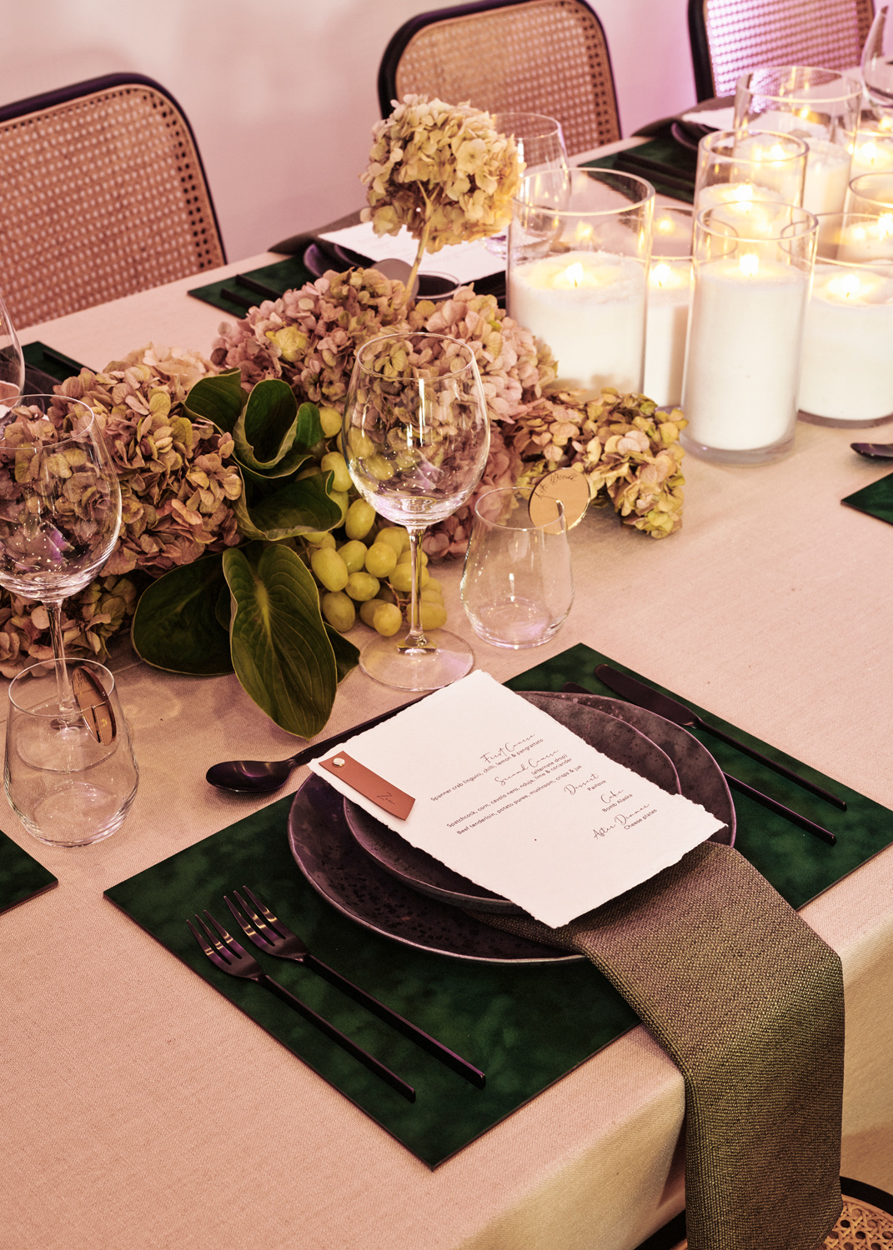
The white menu card at 520,800 lies at roughly 1.19 m from the camera.
The dark ceramic dinner plate at 435,915 appears at a camera distance of 1.13 m.
Weighing the glass candle holder at 747,334 against the dark green placemat at 450,989 for camera distance, the nearer is the dark green placemat.
